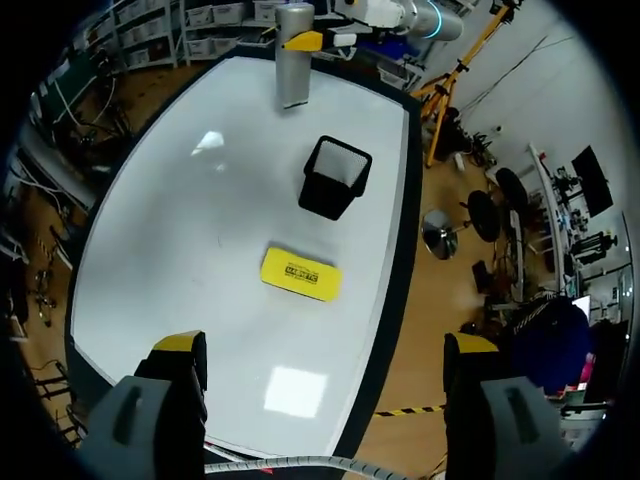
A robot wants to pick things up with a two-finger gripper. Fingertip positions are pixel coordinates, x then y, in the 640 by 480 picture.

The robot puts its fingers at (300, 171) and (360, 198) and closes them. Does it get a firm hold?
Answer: Yes

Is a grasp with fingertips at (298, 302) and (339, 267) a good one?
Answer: Yes

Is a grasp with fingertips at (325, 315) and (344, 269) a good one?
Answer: No

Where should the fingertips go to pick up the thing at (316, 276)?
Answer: [[293, 299], [306, 254]]

